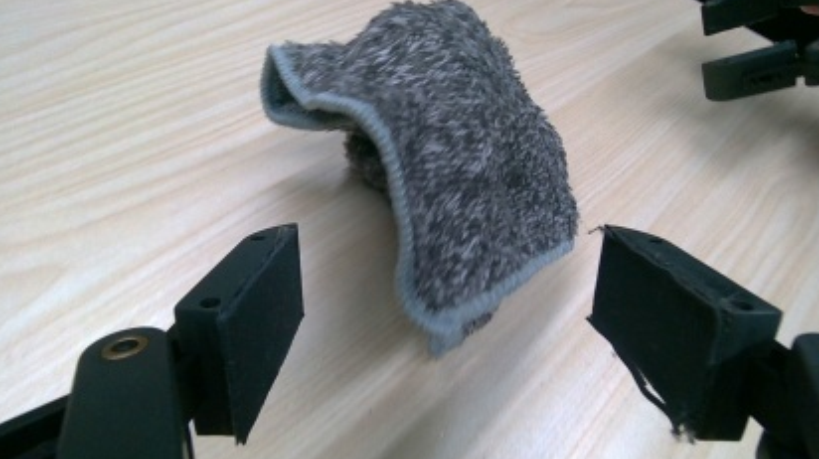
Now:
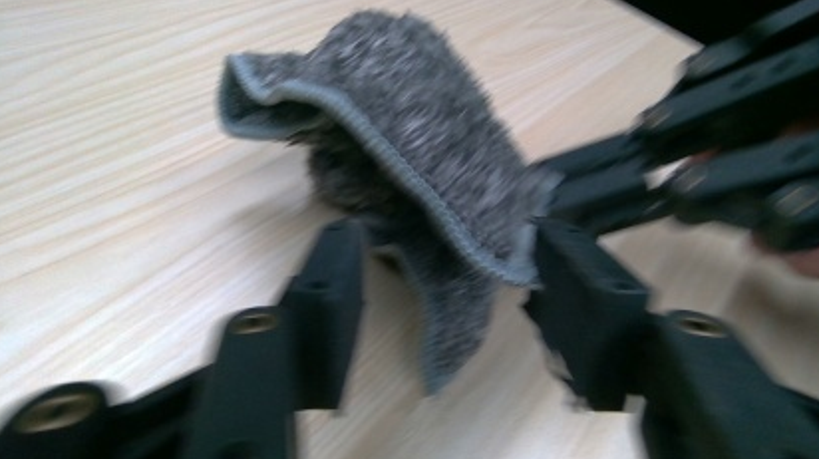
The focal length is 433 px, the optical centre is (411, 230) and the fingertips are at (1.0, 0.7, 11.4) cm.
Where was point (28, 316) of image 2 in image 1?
[91, 262]
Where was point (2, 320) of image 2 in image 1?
[68, 264]
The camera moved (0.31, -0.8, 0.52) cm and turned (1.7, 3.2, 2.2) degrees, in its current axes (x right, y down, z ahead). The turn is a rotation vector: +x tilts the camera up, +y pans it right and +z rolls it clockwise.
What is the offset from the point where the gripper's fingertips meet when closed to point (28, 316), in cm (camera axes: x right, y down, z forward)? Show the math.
Match in image 1: (91, 262)
Lens distortion: small
With the camera's turn undone = (91, 262) rotated by (-1.7, -3.2, -2.2) degrees = (53, 290)
Parallax in y = 290 - 316 = -26 px
Pixels from centre = 290 - 230 = 60 px
Depth = (focal length · move down - pixels from centre · move ahead) / parallax = (433 · (-0.8) - 60 · 0.52) / (-26) = (-346.4 - 31.2) / (-26) = -377.6 / (-26) = 14.5 cm
Right of the camera ≈ -13.0 cm
Down from the camera ≈ 2.9 cm
Offset = (right, down, depth) - fingertips = (-13.0, 2.9, 14.5) - (1.0, 0.7, 11.4) = (-14.0, 2.2, 3.1) cm
Between the fingers? no
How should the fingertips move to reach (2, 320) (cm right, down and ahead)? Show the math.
Match in image 1: (68, 264)
Lens distortion: small
With the camera's turn undone = (68, 264) rotated by (-1.7, -3.2, -2.2) degrees = (27, 293)
Parallax in y = 293 - 320 = -27 px
Pixels from centre = 293 - 230 = 63 px
Depth = (focal length · move down - pixels from centre · move ahead) / parallax = (433 · (-0.8) - 63 · 0.52) / (-27) = (-346.4 - 32.76) / (-27) = -379.16 / (-27) = 14.0 cm
Right of the camera = (x - centre x) · depth / focal length = (2 - 411) · 14.0 / 433 = -13.2 cm
Down from the camera = (y - centre y) · depth / focal length = (320 - 230) · 14.0 / 433 = 2.9 cm
Offset = (right, down, depth) - fingertips = (-13.2, 2.9, 14.0) - (1.0, 0.7, 11.4) = (-14.2, 2.2, 2.6) cm
Between the fingers? no
